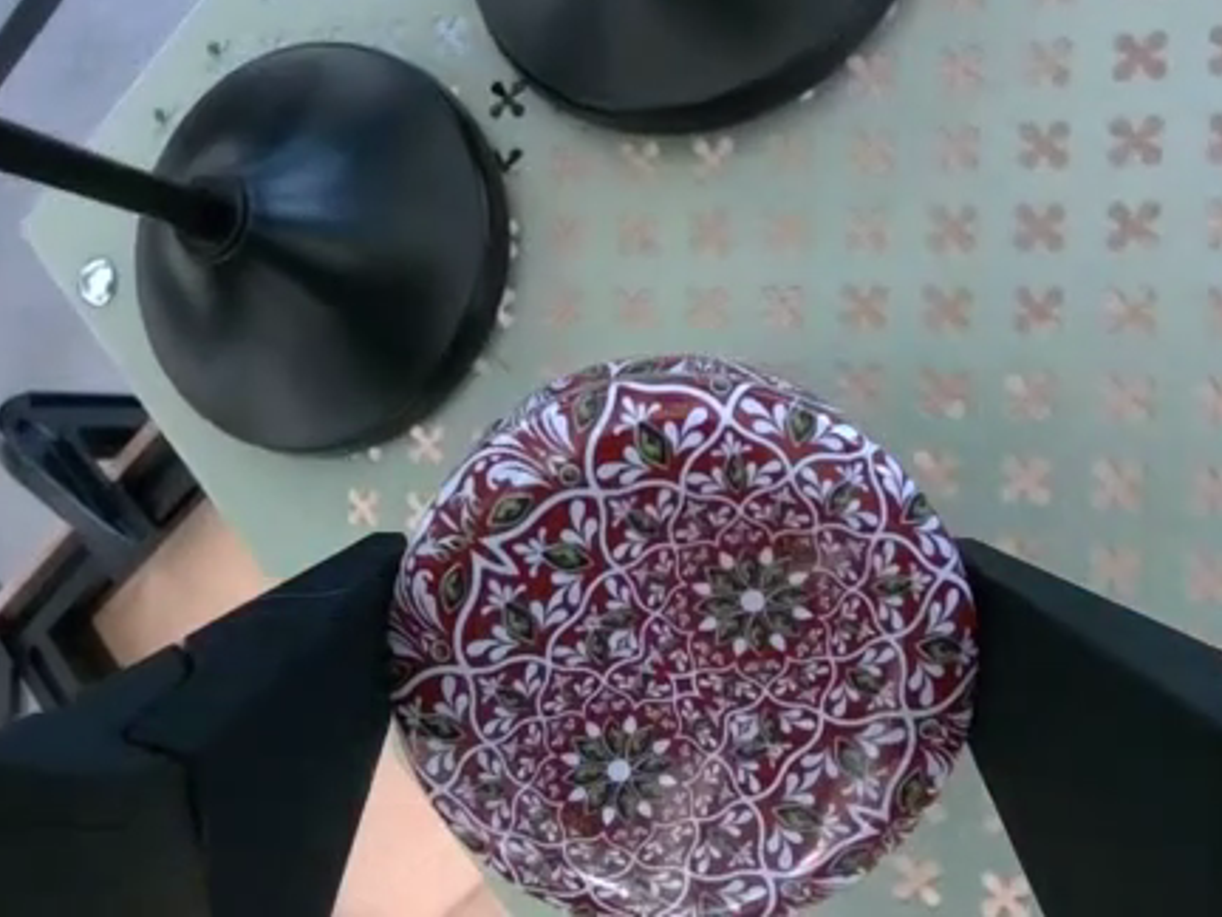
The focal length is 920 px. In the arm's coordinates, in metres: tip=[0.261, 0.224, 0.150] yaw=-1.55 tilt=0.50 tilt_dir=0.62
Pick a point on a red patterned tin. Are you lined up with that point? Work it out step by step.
Red patterned tin: pixel (685, 641)
Spot straight below the gripper: (667, 576)
Gap right in the picture ≈ 0.005 m
Gap up in the picture ≈ -0.005 m
Picture right, in the arm's axes = (cos(yaw), sin(yaw)) = (cos(-1.55), sin(-1.55)) = (0.021, -1.000)
Picture up, in the arm's axes = (-sin(yaw), cos(yaw)) = (1.000, 0.021)
Move = gap right × picture right + gap up × picture up = 0.005 × (0.021, -1.000) + (-0.005) × (1.000, 0.021) = (-0.005, -0.005) m
New position = tip + move = (0.261, 0.224) + (-0.005, -0.005) = (0.256, 0.219) m
Length of the move = √((-0.005)² + (-0.005)²) = 0.007 m
Lined up (within 0.02 m)? 0.007 < 0.02, so yes
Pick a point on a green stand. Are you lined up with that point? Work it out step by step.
Green stand: pixel (1197, 239)
Spot straight below the gripper: (667, 576)
Gap right in the picture ≈ 0.064 m
Gap up in the picture ≈ 0.041 m
Picture right, in the arm's axes = (cos(yaw), sin(yaw)) = (cos(-1.55), sin(-1.55)) = (0.021, -1.000)
Picture up, in the arm's axes = (-sin(yaw), cos(yaw)) = (1.000, 0.021)
Move = gap right × picture right + gap up × picture up = 0.064 × (0.021, -1.000) + 0.041 × (1.000, 0.021) = (0.042, -0.063) m
New position = tip + move = (0.261, 0.224) + (0.042, -0.063) = (0.303, 0.161) m
Length of the move = √(0.042² + (-0.063)²) = 0.076 m
Lined up (within 0.02 m)? 0.076 ≥ 0.02, so no
